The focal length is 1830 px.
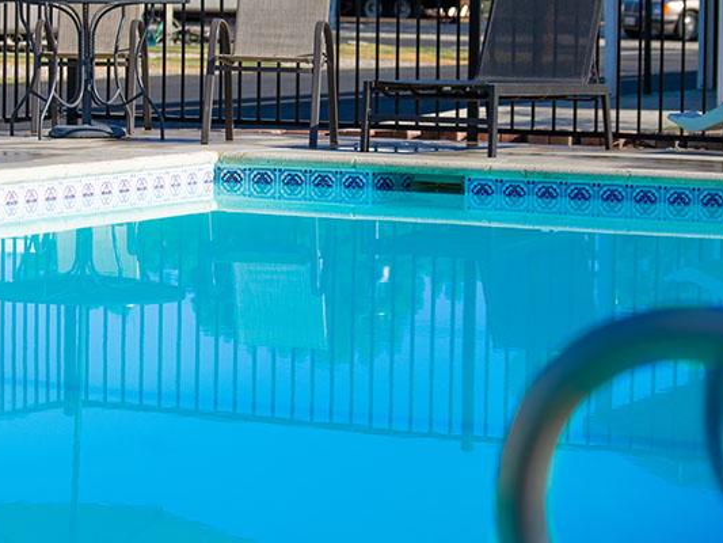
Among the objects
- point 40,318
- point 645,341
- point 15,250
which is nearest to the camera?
point 645,341

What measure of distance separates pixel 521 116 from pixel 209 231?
4.07 meters

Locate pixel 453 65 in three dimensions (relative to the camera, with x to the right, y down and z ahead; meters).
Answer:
(1.00, -2.22, 19.78)

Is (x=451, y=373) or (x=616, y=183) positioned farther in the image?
(x=616, y=183)

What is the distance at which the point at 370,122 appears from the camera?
945cm

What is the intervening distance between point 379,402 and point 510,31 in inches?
175

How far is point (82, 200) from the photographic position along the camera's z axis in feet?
27.7

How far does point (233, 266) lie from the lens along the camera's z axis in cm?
745

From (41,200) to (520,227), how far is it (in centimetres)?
220

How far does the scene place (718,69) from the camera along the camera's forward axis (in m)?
11.0

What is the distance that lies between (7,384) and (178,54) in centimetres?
1644

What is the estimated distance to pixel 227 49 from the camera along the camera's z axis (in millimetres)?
9563

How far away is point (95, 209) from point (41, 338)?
101 inches

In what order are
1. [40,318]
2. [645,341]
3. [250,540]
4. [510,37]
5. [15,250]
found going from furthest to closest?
[510,37] → [15,250] → [40,318] → [250,540] → [645,341]

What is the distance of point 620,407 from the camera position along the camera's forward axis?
512 cm

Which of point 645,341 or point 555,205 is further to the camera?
point 555,205

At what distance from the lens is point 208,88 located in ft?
30.6

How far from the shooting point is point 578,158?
9043 mm

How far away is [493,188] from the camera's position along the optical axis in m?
8.67

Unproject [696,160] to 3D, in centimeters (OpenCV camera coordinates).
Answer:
(164, -55, 909)

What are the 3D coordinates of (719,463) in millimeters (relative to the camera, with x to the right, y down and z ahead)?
(496, 266, 2594)

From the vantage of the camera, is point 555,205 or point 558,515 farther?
point 555,205

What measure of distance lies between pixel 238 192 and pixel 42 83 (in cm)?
438
